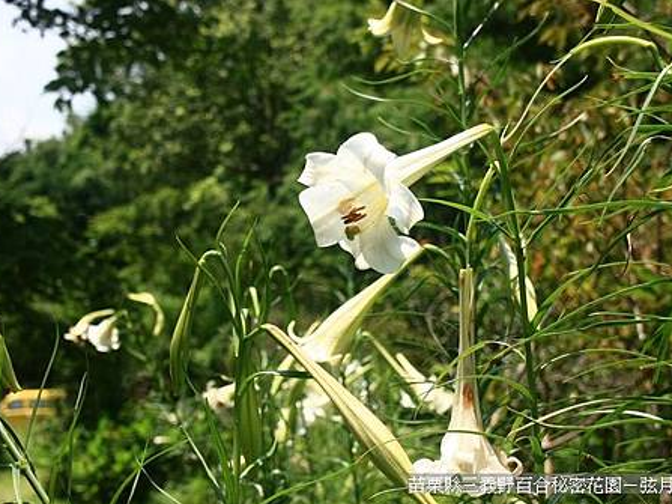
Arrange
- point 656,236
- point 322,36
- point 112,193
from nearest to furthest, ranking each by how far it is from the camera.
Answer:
point 656,236, point 322,36, point 112,193

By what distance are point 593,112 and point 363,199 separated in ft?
6.57

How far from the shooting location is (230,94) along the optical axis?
11.4m

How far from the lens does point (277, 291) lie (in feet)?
5.91

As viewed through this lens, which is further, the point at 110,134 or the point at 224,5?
the point at 110,134

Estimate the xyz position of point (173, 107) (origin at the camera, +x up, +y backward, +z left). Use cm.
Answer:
(173, -1189, 195)

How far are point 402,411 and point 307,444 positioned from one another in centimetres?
55

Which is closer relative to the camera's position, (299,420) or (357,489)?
(357,489)

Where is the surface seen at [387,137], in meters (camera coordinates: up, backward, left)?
(0.77, -6.68, -0.35)

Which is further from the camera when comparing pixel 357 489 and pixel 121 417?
pixel 121 417

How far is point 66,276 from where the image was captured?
4675mm

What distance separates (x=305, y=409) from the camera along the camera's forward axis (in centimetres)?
221

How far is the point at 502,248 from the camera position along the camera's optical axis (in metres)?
1.09

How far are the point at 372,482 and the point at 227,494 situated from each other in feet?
4.08

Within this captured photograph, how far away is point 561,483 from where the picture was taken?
35.8 inches

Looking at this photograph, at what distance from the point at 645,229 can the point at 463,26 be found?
6.10 ft

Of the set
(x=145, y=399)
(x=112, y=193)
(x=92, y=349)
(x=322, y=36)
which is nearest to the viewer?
(x=92, y=349)

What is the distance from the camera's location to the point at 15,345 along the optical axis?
5778 mm

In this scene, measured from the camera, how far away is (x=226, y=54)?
5.92 meters

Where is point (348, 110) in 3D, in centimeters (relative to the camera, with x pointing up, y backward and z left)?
(109, -760, -9)

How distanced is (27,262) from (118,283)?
816 mm

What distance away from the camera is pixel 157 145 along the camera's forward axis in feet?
39.3

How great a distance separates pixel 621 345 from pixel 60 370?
194 inches
